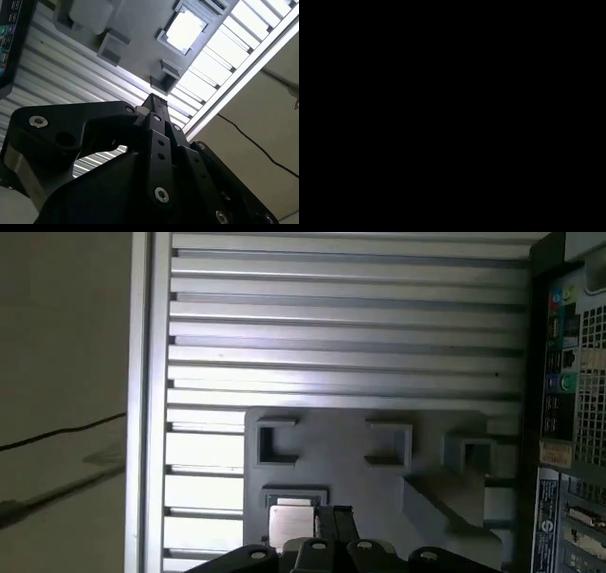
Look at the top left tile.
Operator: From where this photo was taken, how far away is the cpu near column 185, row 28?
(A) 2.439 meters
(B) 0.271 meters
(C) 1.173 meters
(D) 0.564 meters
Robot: B
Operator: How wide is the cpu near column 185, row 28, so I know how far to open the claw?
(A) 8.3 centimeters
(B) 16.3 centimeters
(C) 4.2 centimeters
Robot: C
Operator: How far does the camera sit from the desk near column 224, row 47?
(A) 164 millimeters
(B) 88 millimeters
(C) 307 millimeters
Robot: C
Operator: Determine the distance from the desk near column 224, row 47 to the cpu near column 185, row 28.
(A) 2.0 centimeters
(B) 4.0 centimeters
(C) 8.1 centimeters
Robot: C
